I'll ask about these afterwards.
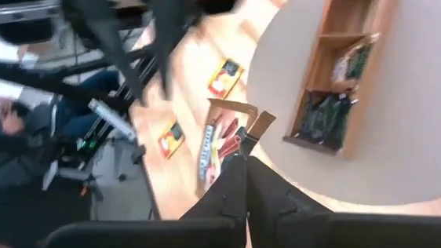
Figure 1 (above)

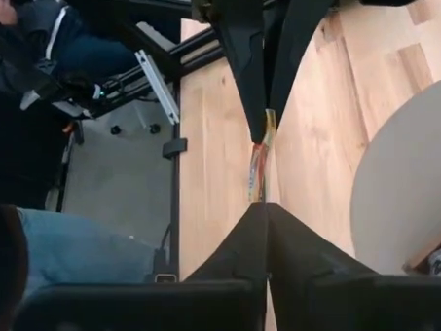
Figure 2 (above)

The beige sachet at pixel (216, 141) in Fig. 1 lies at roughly 5.3 in from the camera.
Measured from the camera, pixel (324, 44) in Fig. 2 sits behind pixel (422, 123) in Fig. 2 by 4.6 in.
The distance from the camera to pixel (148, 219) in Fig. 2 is 69.0 in.
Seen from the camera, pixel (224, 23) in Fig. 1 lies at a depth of 22.2 in.
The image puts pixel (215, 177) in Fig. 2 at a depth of 21.5 in.
